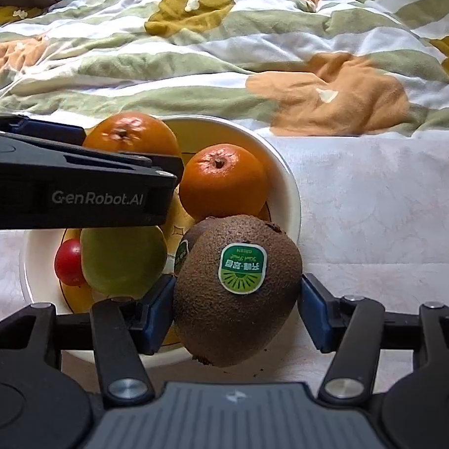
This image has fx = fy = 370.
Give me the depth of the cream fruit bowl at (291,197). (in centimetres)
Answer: About 22.5 cm from the camera.
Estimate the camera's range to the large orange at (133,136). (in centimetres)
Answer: 19.6 cm, roughly.
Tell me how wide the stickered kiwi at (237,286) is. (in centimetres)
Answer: Approximately 4.1 cm.
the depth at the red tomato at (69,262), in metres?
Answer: 0.228 m or so.
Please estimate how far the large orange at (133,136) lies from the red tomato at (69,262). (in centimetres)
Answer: ~10.1 cm
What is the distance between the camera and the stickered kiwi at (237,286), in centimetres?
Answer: Its depth is about 11.7 cm.
